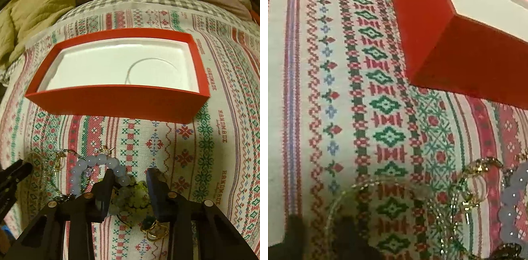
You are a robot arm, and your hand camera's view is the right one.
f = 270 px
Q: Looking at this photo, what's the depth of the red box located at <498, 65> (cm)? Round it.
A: 15 cm
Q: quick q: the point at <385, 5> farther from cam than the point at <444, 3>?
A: yes
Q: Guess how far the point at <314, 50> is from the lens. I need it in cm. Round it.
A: 14 cm
